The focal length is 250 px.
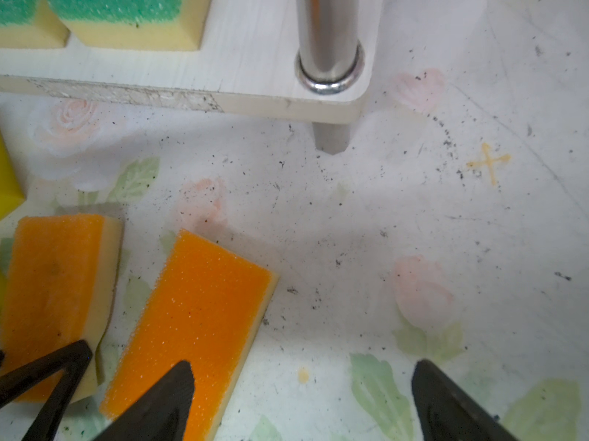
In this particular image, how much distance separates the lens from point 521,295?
13.8 centimetres

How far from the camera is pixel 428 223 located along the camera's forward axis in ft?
0.51

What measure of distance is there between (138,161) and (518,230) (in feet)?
0.89

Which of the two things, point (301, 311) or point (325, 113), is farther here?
point (301, 311)

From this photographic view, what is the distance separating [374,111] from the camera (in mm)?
177

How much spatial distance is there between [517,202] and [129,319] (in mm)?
273

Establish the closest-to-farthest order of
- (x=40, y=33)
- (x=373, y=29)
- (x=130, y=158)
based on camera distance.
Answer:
1. (x=373, y=29)
2. (x=40, y=33)
3. (x=130, y=158)

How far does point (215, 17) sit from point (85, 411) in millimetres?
253

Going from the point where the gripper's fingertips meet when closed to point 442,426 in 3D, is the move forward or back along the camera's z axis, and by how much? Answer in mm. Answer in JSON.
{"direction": "back", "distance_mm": 22}

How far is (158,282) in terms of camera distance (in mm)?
164

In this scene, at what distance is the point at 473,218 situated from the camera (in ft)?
0.49

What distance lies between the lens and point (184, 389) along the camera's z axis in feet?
0.28

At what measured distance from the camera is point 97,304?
175mm

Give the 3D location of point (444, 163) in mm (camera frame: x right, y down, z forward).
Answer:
(99, -35, 161)

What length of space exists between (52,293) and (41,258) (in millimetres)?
26

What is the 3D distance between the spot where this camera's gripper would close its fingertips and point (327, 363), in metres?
0.07

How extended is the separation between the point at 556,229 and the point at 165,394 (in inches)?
8.33

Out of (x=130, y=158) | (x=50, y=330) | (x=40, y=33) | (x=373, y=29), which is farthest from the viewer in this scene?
(x=130, y=158)

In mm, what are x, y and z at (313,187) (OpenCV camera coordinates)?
(14, -21, 174)

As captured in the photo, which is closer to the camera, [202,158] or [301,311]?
[301,311]

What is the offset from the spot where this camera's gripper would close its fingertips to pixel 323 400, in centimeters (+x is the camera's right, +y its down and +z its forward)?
(1.5, 4.8, 5.4)

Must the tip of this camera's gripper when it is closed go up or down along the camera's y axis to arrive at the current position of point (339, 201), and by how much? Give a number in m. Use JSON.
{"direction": "up", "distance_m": 0.067}

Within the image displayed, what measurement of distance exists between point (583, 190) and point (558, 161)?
21mm

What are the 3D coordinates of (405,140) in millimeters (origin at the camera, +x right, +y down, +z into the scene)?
(76, -51, 169)

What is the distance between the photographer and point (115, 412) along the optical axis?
5.98 inches

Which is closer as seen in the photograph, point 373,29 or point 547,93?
point 373,29

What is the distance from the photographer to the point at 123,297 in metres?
0.19
